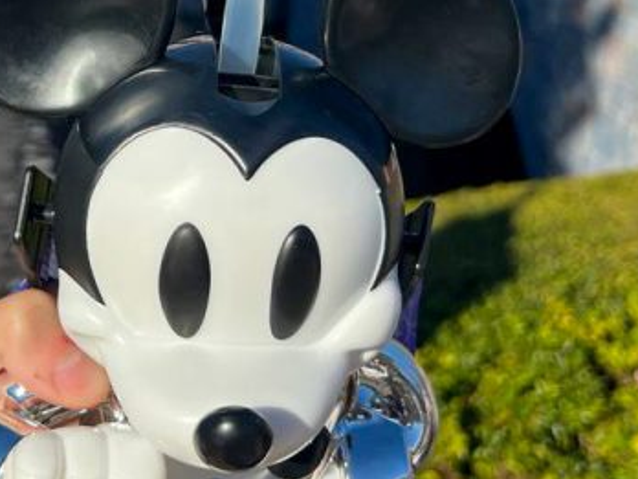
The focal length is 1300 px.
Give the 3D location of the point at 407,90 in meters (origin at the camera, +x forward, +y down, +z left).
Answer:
(1.96, -0.22, -0.13)

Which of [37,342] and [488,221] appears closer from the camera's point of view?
[37,342]

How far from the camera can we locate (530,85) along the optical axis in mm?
12803

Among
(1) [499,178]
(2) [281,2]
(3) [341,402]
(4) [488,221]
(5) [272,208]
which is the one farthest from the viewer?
(2) [281,2]

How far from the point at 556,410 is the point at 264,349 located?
8.14 feet

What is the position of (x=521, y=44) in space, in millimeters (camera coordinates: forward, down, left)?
(2014, -298, -309)

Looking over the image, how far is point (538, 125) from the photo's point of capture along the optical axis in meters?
12.7

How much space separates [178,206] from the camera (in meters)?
1.68

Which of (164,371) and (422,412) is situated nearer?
(164,371)

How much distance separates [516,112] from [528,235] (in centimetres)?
818

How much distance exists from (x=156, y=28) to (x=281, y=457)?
2.06 feet

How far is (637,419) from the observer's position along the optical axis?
401cm

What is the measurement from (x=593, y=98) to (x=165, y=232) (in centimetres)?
1008

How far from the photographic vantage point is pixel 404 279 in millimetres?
1953

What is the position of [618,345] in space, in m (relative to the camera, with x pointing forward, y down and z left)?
(4.34, 0.34, -0.95)

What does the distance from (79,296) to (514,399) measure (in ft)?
8.27

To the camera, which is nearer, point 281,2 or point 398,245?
point 398,245

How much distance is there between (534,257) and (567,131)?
22.6 feet

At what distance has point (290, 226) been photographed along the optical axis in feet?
5.57

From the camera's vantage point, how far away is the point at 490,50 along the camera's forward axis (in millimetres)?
1967

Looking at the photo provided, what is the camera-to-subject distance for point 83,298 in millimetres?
1775

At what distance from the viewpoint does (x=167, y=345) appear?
1711 millimetres

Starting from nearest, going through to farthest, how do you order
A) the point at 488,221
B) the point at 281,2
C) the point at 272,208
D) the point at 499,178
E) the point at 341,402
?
the point at 272,208 → the point at 341,402 → the point at 488,221 → the point at 499,178 → the point at 281,2
